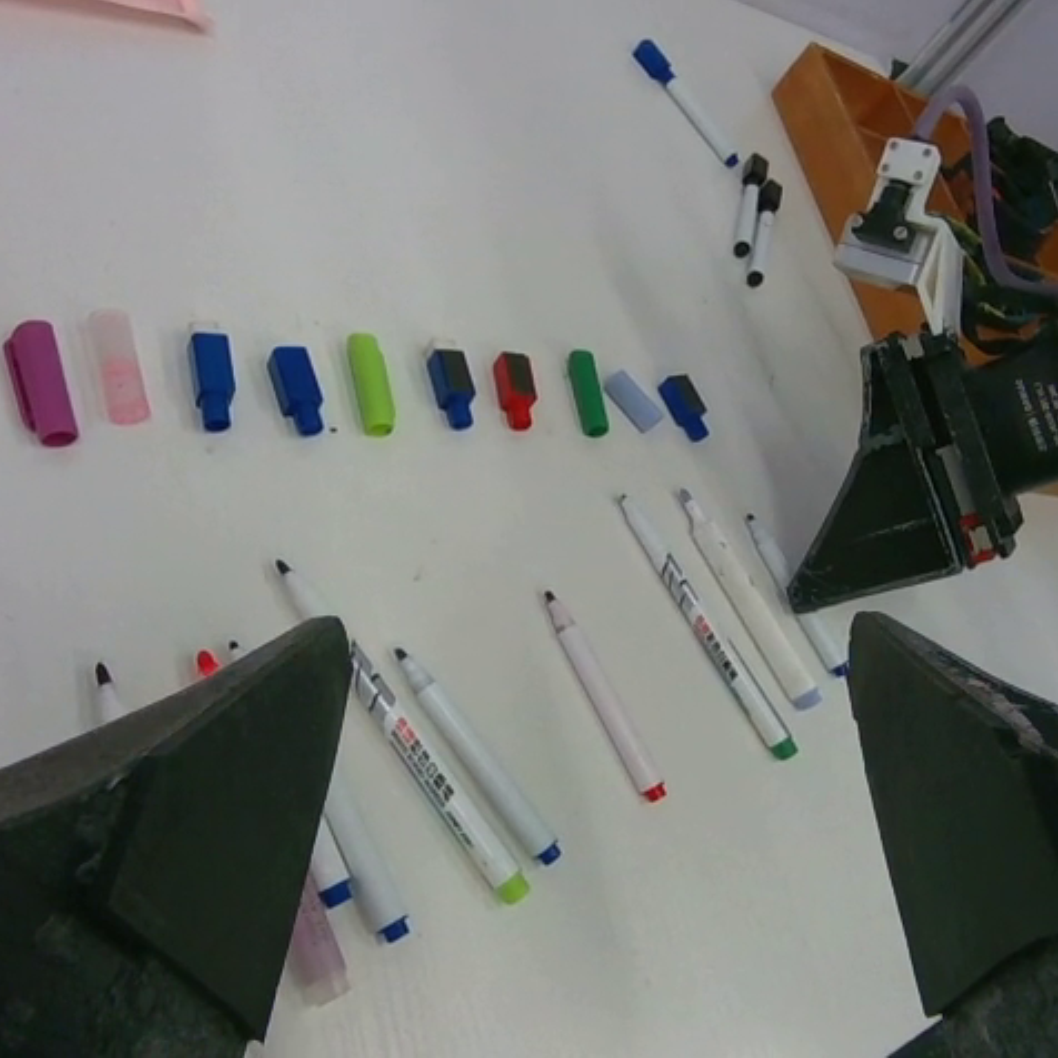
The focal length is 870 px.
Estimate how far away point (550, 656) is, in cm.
32.6
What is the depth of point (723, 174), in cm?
56.6
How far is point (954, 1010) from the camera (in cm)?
10.4
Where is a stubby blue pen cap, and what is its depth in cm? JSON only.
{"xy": [292, 370], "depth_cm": 31.4}
